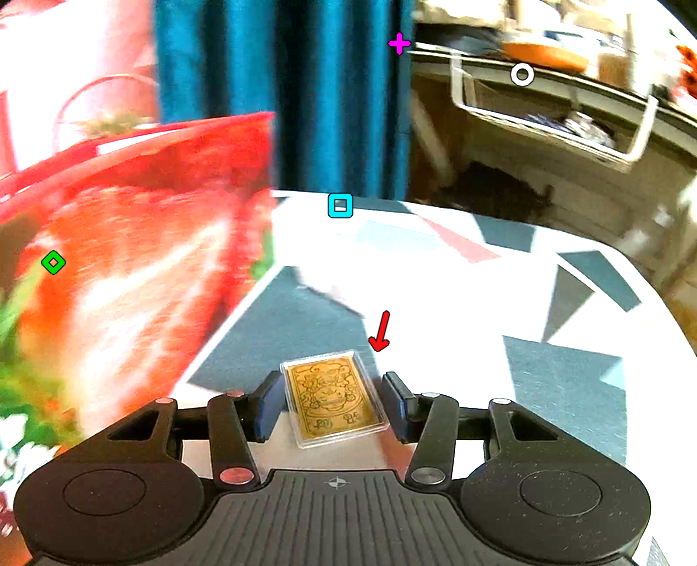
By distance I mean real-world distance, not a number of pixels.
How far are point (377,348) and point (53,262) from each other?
Roughly 180 millimetres.
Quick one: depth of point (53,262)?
Roughly 82 millimetres.
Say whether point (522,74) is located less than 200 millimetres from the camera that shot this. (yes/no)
No.
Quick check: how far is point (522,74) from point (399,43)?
Roughly 231 millimetres.
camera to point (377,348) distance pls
Roughly 204 millimetres.
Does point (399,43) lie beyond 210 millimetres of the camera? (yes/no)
Yes.
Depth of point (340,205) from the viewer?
Roughly 427 millimetres.
